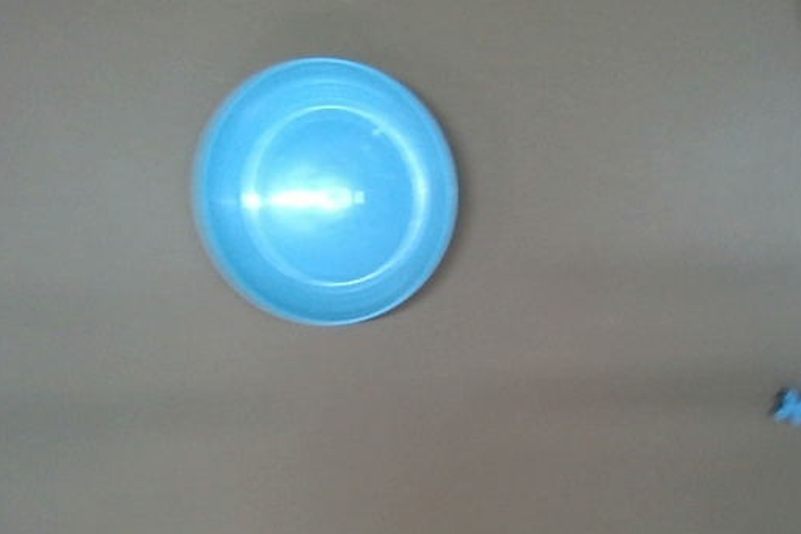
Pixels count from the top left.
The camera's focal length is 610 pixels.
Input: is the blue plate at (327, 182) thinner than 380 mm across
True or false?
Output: true
